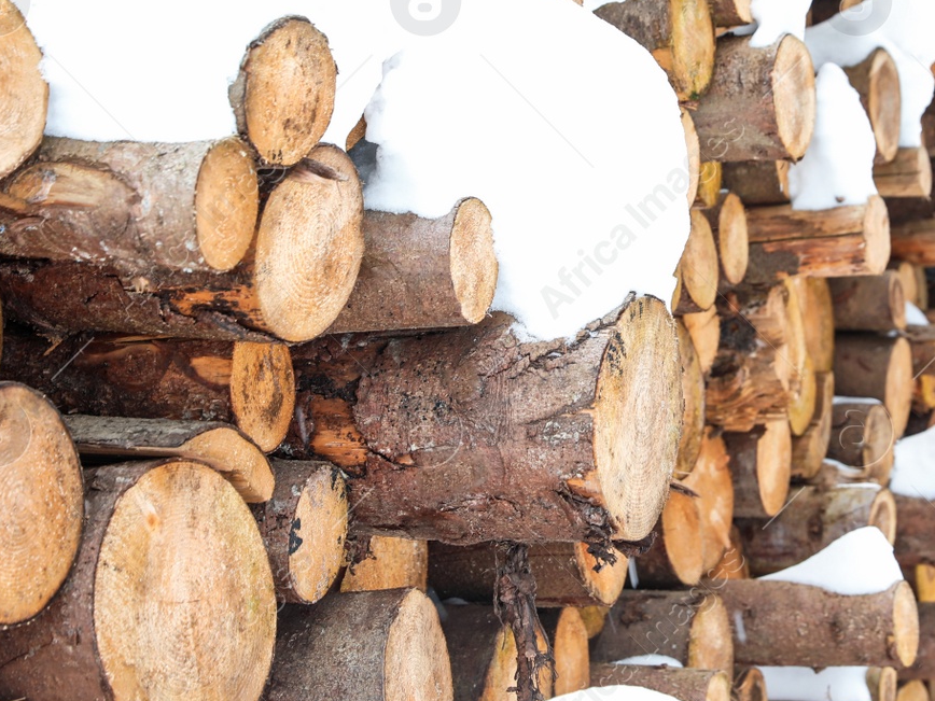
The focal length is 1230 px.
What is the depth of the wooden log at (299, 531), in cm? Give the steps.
Edge pixels: (299, 459), (299, 603)
Real size ≈ 17.4 cm
Size in the image = 603 - 459 = 144 px
Distance from the camera = focal length × real size / size in the image = 1230 × 17.4 / 144 = 148.6 cm
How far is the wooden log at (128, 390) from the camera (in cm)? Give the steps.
Edge pixels: (2, 359), (294, 401)
Real size ≈ 35.5 cm
Size in the image = √((294 - 2)² + (401 - 359)²) = 295 px
Distance from the camera = focal length × real size / size in the image = 1230 × 35.5 / 295 = 148.0 cm
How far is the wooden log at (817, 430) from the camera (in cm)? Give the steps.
Edge pixels: (823, 371), (803, 478)
Real size ≈ 26.5 cm
Size in the image = √((823 - 803)² + (478 - 371)²) = 109 px
Distance from the camera = focal length × real size / size in the image = 1230 × 26.5 / 109 = 299.0 cm
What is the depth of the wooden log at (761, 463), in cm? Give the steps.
Edge pixels: (764, 424), (764, 518)
Real size ≈ 20.8 cm
Size in the image = 518 - 424 = 94 px
Distance from the camera = focal length × real size / size in the image = 1230 × 20.8 / 94 = 272.2 cm
